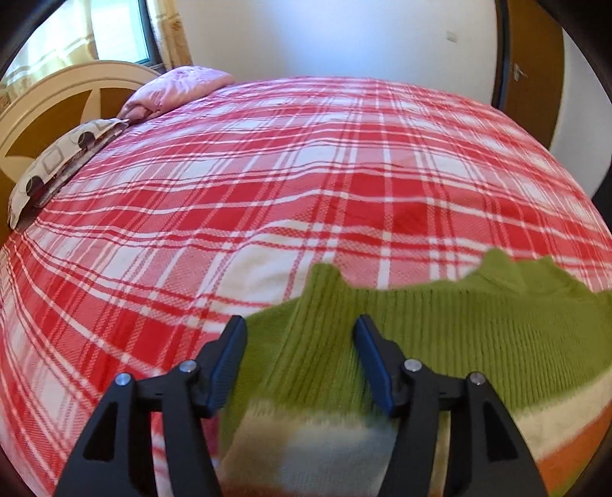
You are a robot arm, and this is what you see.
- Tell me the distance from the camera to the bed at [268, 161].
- about 0.264 meters
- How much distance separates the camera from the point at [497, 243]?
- about 0.150 meters
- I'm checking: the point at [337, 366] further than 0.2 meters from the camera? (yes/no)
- no
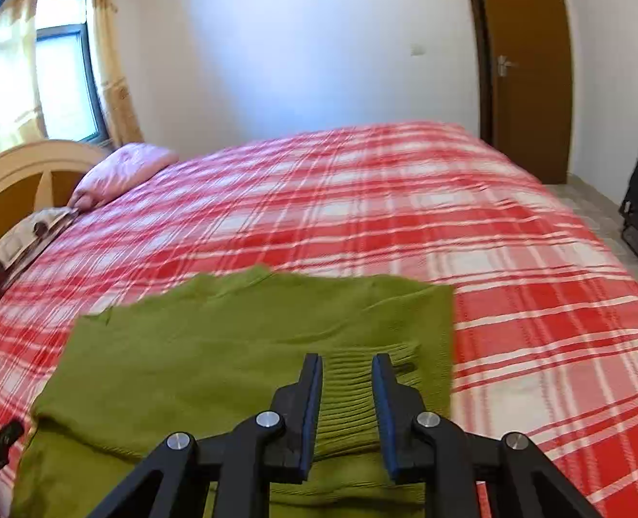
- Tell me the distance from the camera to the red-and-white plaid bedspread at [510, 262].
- about 0.262 meters
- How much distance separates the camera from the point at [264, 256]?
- about 0.363 meters
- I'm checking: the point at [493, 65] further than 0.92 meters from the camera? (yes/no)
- yes
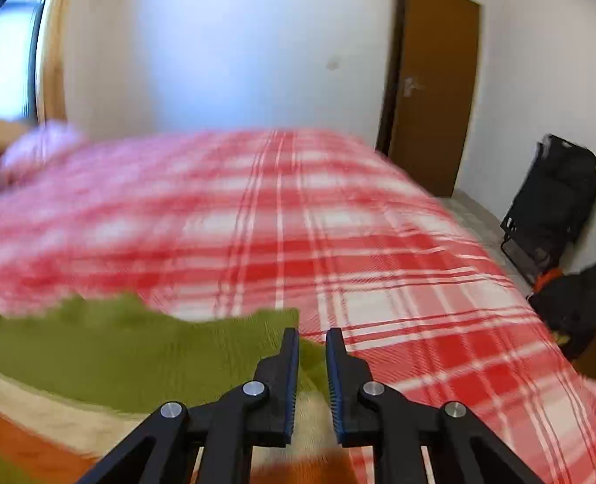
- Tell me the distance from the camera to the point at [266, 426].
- about 0.058 meters
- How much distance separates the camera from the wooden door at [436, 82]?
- about 1.665 meters
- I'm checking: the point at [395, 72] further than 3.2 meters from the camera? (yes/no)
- no
